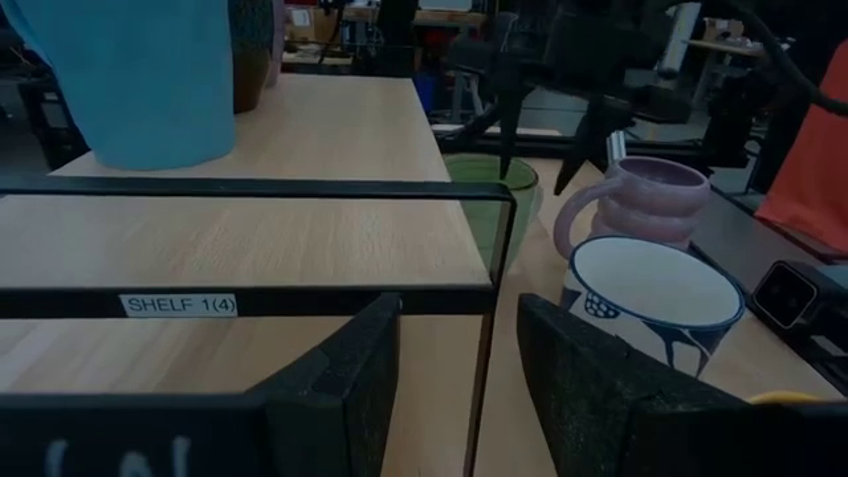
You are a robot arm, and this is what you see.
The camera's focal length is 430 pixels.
Would the handle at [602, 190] survive a crop that discards the left half of the image?
Yes.
If someone accidentally deleted half the image and the purple ribbed mug vanished, which half went, right or left?
Right.
Which side edge of the image is the handle close to, left or right?
Right.
